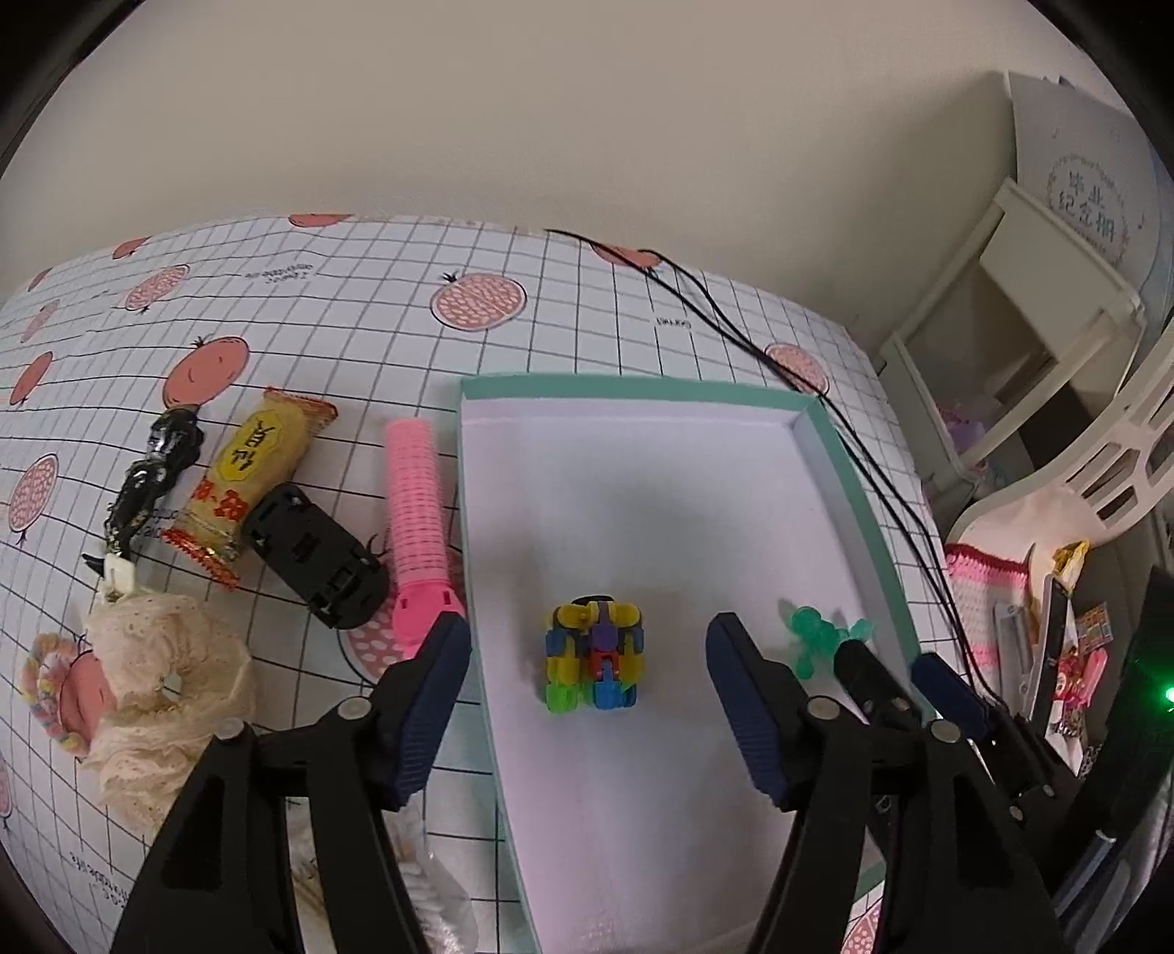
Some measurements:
Does the yellow snack packet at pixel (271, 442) need to be pushed right or left to be horizontally centred in the photo?
(A) right (B) left
(A) right
Which direction, right or left, gets the yellow snack packet over to the multicoloured plastic block toy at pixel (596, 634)?
(A) right (B) left
(A) right
Is the multicoloured plastic block toy narrow enough to be grasped by fingers that can open only to 7 centimeters?
(A) No (B) Yes
(B) Yes
With respect to the yellow snack packet, does the pink hair roller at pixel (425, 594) appear down or up in the frame?
(A) up (B) down
(B) down
Tell me the move, in the camera's own directions (left/right, up/down, forward/back), that brings the pink hair roller at pixel (425, 594) to where the multicoloured plastic block toy at pixel (596, 634) is.
(A) left by 6.3 centimeters; down by 1.2 centimeters; back by 0.6 centimeters (B) right by 6.3 centimeters; down by 1.2 centimeters; back by 0.6 centimeters
(B) right by 6.3 centimeters; down by 1.2 centimeters; back by 0.6 centimeters
